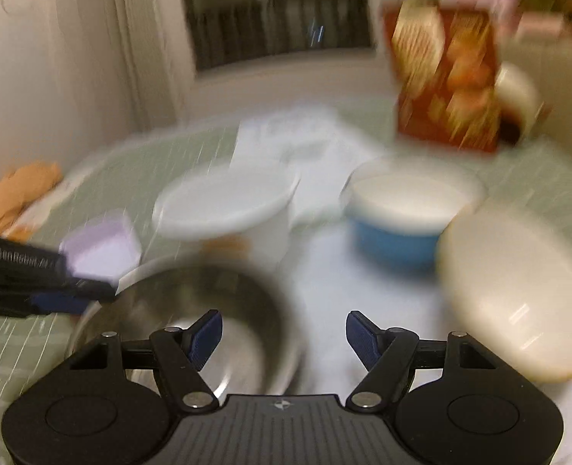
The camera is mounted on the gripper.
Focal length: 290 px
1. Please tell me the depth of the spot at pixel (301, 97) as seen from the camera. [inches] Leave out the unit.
79.4
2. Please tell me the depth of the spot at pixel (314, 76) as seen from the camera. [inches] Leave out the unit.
76.0
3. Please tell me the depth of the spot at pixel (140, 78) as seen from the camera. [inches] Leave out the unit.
70.0
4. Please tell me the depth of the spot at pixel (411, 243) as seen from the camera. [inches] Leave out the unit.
8.5
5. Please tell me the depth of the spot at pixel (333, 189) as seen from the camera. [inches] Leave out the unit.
16.2
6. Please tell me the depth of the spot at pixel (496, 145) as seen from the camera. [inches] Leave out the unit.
18.3
